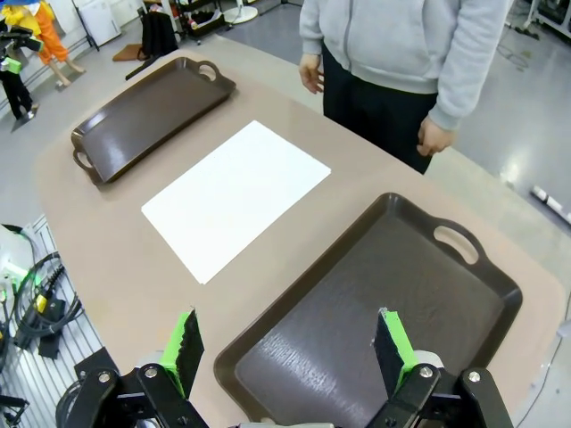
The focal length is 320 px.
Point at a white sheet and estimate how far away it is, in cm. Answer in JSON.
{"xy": [227, 200], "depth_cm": 55.9}
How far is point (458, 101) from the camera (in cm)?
56.5
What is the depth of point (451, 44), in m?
0.517
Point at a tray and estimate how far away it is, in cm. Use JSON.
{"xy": [302, 365], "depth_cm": 40.3}
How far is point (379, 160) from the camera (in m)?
0.571
